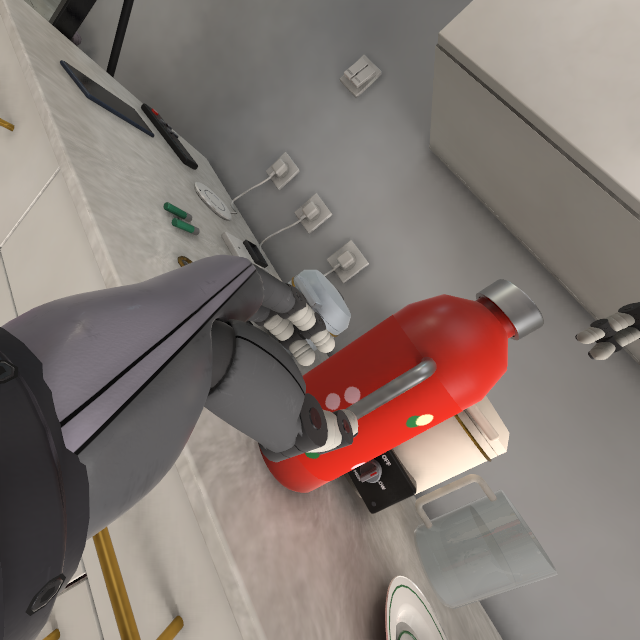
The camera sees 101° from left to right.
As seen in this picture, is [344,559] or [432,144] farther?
[432,144]

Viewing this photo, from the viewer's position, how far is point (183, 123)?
960 millimetres

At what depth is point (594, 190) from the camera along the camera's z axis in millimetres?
343

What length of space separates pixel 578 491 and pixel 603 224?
49.2 centimetres

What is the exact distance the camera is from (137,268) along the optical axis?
301 millimetres

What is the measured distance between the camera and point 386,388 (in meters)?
0.199

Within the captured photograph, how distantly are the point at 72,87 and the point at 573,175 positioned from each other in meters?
0.779

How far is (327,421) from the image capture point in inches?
4.45

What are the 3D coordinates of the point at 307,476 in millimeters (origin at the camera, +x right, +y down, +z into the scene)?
(-13, 163, 273)

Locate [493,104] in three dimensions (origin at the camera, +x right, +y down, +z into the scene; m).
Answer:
(0.263, -0.326, 0.395)

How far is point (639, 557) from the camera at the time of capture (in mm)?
465

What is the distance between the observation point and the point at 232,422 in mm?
81

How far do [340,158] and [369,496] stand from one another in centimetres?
78.6

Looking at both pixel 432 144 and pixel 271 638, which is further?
pixel 432 144

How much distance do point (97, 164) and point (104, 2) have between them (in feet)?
5.449

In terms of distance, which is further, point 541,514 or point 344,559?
point 541,514

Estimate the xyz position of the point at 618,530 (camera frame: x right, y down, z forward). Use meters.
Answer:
(0.546, 0.385, 0.477)

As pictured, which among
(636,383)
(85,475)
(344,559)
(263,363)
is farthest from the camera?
(636,383)

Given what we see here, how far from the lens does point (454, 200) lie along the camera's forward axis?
617mm

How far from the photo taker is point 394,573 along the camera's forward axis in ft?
1.159

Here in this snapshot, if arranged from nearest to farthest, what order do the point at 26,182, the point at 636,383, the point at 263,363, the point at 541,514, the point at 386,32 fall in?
the point at 263,363, the point at 26,182, the point at 636,383, the point at 541,514, the point at 386,32

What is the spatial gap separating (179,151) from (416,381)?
77.1 cm

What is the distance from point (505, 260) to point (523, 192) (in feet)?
0.507
